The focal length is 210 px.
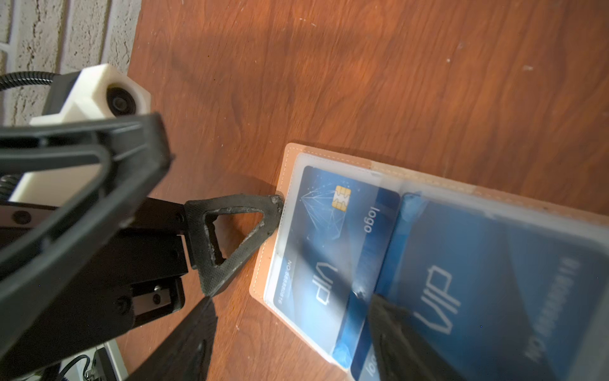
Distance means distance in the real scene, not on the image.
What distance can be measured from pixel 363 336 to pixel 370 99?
11.2 cm

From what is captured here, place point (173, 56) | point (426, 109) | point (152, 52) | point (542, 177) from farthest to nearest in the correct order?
1. point (152, 52)
2. point (173, 56)
3. point (426, 109)
4. point (542, 177)

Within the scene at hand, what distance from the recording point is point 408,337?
0.240 feet

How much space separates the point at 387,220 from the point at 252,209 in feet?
0.270

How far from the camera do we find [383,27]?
11.4cm

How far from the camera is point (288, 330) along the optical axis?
0.139 metres

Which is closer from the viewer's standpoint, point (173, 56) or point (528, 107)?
point (528, 107)

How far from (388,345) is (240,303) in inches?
4.65

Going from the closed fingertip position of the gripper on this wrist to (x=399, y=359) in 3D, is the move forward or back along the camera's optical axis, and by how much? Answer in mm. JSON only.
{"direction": "back", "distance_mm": 21}

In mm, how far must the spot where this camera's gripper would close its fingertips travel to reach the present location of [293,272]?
39

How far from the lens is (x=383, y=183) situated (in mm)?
106

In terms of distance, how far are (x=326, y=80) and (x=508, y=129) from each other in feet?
0.296

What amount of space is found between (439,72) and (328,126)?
57mm

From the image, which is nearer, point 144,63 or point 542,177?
point 542,177

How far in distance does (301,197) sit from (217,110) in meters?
0.121

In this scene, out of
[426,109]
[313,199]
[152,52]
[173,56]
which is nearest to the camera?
[426,109]

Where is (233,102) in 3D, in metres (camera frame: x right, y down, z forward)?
(-0.052, -0.068, 0.183)

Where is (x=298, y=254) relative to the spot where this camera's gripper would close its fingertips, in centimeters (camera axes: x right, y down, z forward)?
(0.2, -1.2, 3.7)

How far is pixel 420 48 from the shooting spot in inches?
4.02

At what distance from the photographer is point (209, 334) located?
87 millimetres

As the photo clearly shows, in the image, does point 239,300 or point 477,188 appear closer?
point 477,188

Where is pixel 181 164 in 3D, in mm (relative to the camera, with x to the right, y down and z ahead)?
(-119, -22, 226)

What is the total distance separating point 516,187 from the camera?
82mm

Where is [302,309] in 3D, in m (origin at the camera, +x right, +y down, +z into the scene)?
(0.005, 0.068, 0.129)

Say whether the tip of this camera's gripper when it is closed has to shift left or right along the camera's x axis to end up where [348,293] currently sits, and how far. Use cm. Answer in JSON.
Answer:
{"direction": "right", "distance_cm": 2.8}

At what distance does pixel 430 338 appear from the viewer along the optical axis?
0.076 m

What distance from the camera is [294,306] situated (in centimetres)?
13.2
